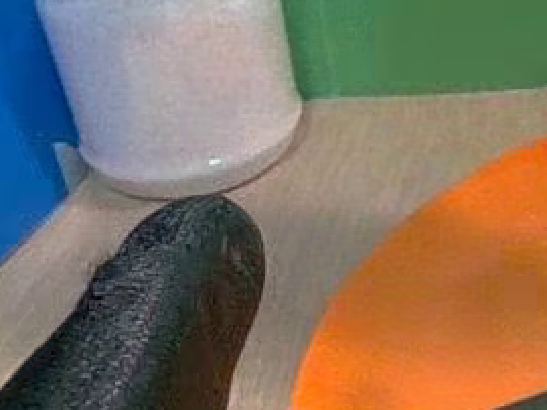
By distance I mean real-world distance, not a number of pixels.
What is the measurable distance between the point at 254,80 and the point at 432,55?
0.383 ft

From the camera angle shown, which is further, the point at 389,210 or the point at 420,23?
the point at 420,23

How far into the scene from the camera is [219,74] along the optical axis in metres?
0.366

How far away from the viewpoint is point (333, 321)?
0.292 metres

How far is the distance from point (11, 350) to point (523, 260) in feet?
0.646

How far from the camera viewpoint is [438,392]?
0.261 m

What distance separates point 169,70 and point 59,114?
6.8 centimetres

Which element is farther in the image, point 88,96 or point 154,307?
point 88,96

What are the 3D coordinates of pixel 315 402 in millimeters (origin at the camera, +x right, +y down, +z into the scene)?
(13, 61, 260)

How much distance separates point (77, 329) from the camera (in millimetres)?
74

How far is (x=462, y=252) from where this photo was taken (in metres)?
0.317

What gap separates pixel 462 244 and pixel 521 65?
0.156 m

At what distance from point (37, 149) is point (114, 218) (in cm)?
4.6

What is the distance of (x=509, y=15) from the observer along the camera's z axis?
419 mm

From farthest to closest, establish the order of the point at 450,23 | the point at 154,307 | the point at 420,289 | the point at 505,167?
the point at 450,23 > the point at 505,167 > the point at 420,289 > the point at 154,307

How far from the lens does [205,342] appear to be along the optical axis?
0.081m

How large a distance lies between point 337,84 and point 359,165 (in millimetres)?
74

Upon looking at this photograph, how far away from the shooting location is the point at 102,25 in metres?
0.357

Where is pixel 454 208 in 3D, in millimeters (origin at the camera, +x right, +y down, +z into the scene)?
(75, 1, 340)

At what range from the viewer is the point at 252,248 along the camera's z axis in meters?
0.101

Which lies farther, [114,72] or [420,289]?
[114,72]

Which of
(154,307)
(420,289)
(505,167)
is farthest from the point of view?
(505,167)

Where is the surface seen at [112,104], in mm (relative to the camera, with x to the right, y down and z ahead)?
(-70, -45, 378)
